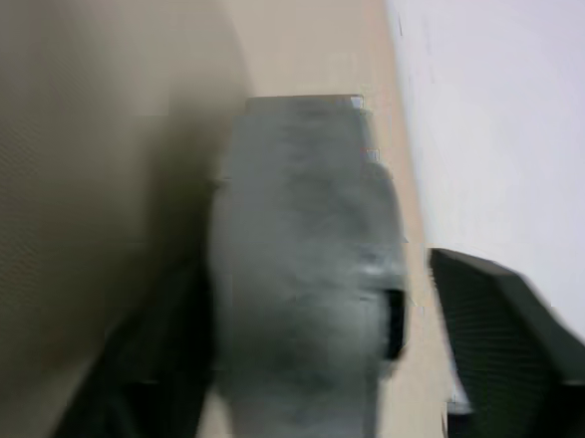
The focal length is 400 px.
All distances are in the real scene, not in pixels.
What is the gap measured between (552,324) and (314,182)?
0.161 ft

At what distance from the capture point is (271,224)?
7.3 cm

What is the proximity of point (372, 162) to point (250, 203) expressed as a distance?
0.086 feet

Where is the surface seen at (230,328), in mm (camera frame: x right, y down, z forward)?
(-11, 20, 70)

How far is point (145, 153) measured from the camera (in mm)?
94

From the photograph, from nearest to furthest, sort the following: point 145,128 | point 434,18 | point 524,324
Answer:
point 524,324
point 145,128
point 434,18

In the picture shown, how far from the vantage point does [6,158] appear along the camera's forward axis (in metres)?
0.069

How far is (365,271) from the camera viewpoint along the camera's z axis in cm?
6.9

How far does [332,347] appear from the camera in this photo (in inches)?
2.71

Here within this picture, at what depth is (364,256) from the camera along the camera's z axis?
0.227ft

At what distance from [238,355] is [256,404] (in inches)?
0.41

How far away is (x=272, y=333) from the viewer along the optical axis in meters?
0.070

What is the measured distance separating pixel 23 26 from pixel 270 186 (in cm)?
5.5

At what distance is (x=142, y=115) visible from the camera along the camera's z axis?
0.095m

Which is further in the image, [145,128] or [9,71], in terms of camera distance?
[145,128]

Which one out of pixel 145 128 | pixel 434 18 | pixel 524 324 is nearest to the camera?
pixel 524 324

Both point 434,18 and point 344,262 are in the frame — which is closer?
point 344,262

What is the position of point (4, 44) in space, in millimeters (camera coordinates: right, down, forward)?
(-52, -32, 71)

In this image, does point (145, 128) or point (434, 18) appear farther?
point (434, 18)

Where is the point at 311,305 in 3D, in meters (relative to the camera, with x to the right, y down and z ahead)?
(0.003, 0.015, 0.069)

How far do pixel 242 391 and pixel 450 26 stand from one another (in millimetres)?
433

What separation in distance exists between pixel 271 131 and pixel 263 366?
0.160 ft

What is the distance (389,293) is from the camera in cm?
6.9
